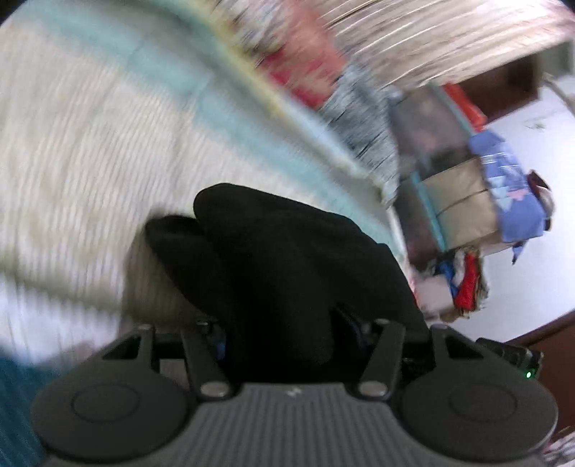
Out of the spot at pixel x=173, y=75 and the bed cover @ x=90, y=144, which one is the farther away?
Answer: the spot at pixel x=173, y=75
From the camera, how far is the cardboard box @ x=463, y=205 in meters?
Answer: 0.902 meters
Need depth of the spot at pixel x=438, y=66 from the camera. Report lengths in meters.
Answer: 1.154 meters
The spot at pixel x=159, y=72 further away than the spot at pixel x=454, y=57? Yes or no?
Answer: no
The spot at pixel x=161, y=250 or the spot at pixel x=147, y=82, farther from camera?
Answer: the spot at pixel x=147, y=82
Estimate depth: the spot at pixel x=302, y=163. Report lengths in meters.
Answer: 0.519 meters
